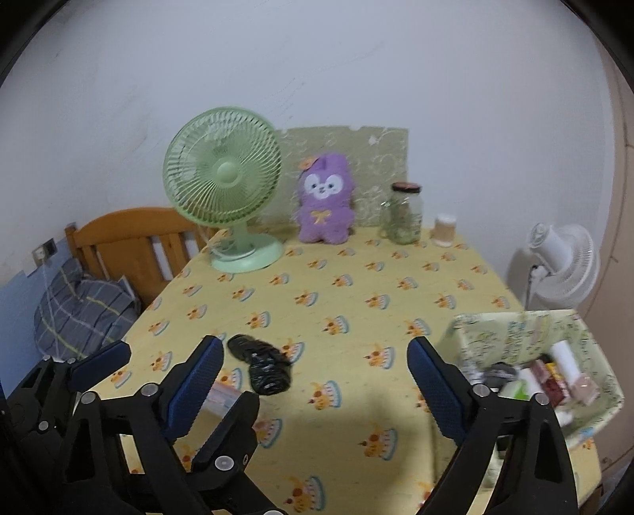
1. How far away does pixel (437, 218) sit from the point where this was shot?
52.8 centimeters.
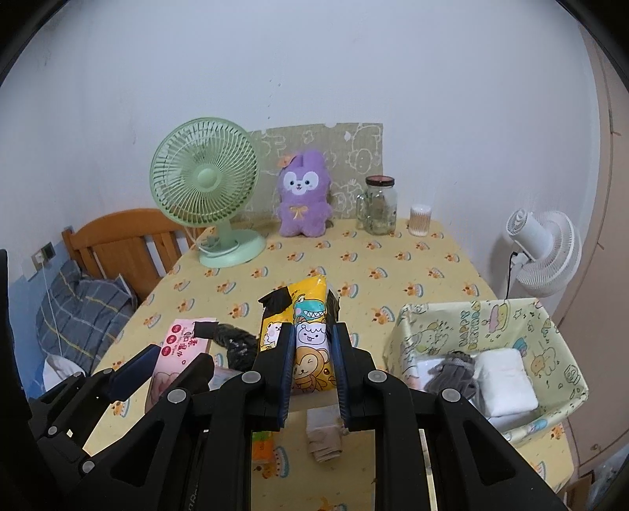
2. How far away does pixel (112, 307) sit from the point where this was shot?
69.4 centimeters.
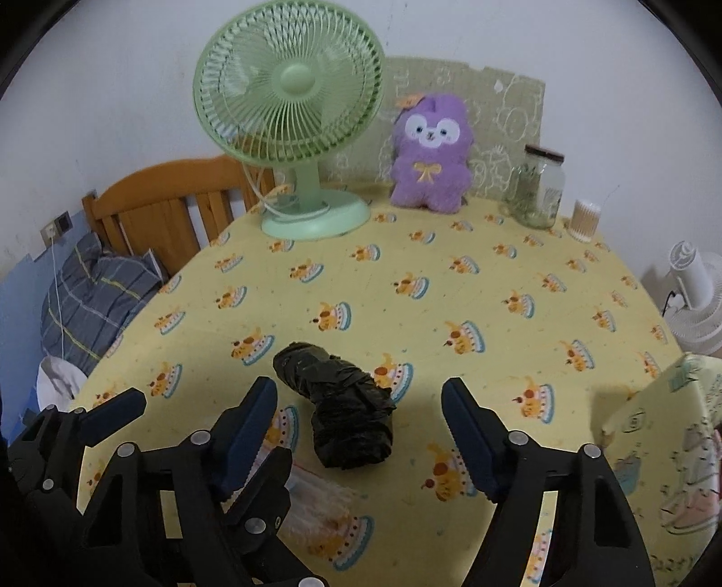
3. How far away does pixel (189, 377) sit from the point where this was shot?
19.8 centimeters.
